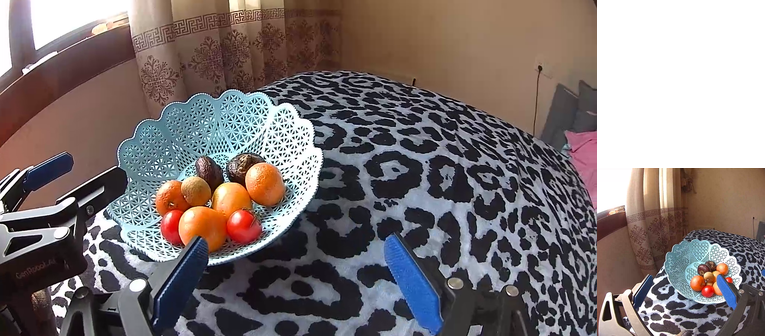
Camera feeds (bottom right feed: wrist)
(1) I'm trying to tell which is farther from the camera, the surface at (642, 252) or the surface at (706, 201).
Solution: Of the two, the surface at (642, 252) and the surface at (706, 201), the farther is the surface at (706, 201).
(2) I'm trying to tell which is farther from the camera, the surface at (697, 294) or the surface at (705, 268).
Solution: Of the two, the surface at (697, 294) and the surface at (705, 268), the farther is the surface at (705, 268).
(3) I'm trying to tell which is farther from the camera, the surface at (713, 241) or the surface at (694, 225).
Solution: Of the two, the surface at (713, 241) and the surface at (694, 225), the farther is the surface at (694, 225).
(4) I'm checking: the surface at (643, 235) further than 0.2 m from the camera? Answer yes or no.
Solution: Yes
(5) Using depth, how far is the surface at (705, 268) from the surface at (643, 235)?
Solution: A straight line from the surface at (705, 268) to the surface at (643, 235) would be 0.456 m long.
(6) Could you tell me how far apart the surface at (694, 225) and the surface at (642, 252) really are?
Solution: The real-world distance between the surface at (694, 225) and the surface at (642, 252) is approximately 1.412 m.
